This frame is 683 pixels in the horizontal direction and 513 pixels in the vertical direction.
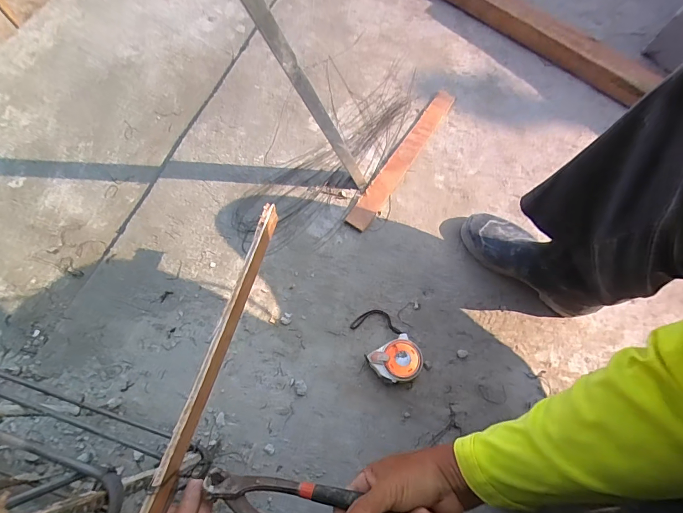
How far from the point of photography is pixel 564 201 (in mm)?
477

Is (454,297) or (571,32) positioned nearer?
(454,297)

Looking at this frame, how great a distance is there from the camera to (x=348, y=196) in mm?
714

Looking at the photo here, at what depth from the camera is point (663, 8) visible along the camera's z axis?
103.5 cm

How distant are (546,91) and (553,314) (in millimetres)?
508

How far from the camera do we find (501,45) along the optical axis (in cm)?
88.2

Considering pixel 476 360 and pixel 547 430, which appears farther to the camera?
pixel 476 360

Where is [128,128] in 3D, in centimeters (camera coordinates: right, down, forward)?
(-44.1, -26.5, 78.0)

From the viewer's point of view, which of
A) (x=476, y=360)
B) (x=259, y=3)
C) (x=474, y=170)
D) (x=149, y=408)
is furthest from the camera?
(x=474, y=170)

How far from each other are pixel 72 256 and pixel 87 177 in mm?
167

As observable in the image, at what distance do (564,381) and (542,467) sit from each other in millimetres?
364

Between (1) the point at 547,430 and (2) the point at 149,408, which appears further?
(2) the point at 149,408

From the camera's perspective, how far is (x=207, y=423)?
55.3cm

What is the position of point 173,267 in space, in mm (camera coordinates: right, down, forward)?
(-286, 18, 641)

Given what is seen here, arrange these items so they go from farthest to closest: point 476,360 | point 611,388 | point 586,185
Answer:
point 476,360
point 586,185
point 611,388

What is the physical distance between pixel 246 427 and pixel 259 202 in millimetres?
378

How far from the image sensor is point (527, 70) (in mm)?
849

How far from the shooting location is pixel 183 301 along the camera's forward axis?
2.035ft

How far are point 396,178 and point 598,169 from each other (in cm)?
36.0

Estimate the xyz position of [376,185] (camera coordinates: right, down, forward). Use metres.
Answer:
(0.067, -0.136, 0.718)

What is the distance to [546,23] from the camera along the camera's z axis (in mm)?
861

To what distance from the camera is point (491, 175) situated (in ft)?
2.452

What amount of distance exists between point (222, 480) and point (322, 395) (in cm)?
21.0
